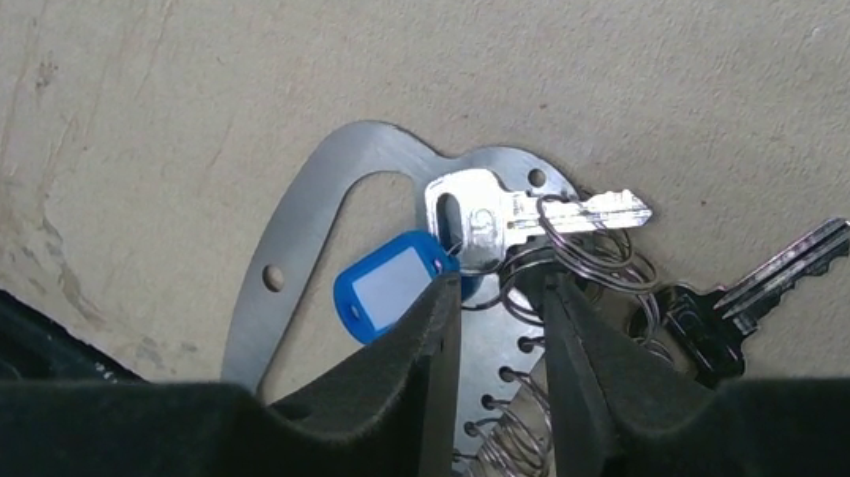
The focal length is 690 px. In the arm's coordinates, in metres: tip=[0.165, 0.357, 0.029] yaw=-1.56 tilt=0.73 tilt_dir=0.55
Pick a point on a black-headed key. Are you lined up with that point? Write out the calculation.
Black-headed key: at (737, 299)
Spot straight below the gripper: (525, 269)
Gap right in the picture ≈ 0.046 m
Gap up in the picture ≈ -0.001 m
Picture right, in the arm's axes = (cos(yaw), sin(yaw)) = (cos(-1.56), sin(-1.56)) = (0.011, -1.000)
Picture up, in the arm's axes = (-sin(yaw), cos(yaw)) = (1.000, 0.011)
Move = gap right × picture right + gap up × picture up = 0.046 × (0.011, -1.000) + (-0.001) × (1.000, 0.011) = (0.000, -0.046) m
New position = tip + move = (0.165, 0.357) + (0.000, -0.046) = (0.165, 0.311) m
Distance to move = √(0.000² + (-0.046)²) = 0.046 m
Lined up (within 0.02 m)? 0.046 ≥ 0.02, so no
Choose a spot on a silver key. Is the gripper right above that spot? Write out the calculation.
Silver key: at (523, 217)
Spot straight below the gripper: (525, 269)
Gap right in the picture ≈ -0.001 m
Gap up in the picture ≈ 0.012 m
Picture right, in the arm's axes = (cos(yaw), sin(yaw)) = (cos(-1.56), sin(-1.56)) = (0.011, -1.000)
Picture up, in the arm's axes = (-sin(yaw), cos(yaw)) = (1.000, 0.011)
Move = gap right × picture right + gap up × picture up = -0.001 × (0.011, -1.000) + 0.012 × (1.000, 0.011) = (0.012, 0.001) m
New position = tip + move = (0.165, 0.357) + (0.012, 0.001) = (0.177, 0.358) m
Distance to move = √(0.012² + 0.001²) = 0.012 m
Lined up (within 0.02 m)? 0.012 < 0.02, so yes
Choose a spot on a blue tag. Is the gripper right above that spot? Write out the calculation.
Blue tag: at (386, 286)
Spot straight below the gripper: (525, 269)
Gap right in the picture ≈ -0.040 m
Gap up in the picture ≈ -0.012 m
Picture right, in the arm's axes = (cos(yaw), sin(yaw)) = (cos(-1.56), sin(-1.56)) = (0.011, -1.000)
Picture up, in the arm's axes = (-sin(yaw), cos(yaw)) = (1.000, 0.011)
Move = gap right × picture right + gap up × picture up = -0.040 × (0.011, -1.000) + (-0.012) × (1.000, 0.011) = (-0.012, 0.040) m
New position = tip + move = (0.165, 0.357) + (-0.012, 0.040) = (0.153, 0.397) m
Distance to move = √((-0.012)² + 0.040²) = 0.042 m
Lined up (within 0.02 m)? 0.042 ≥ 0.02, so no
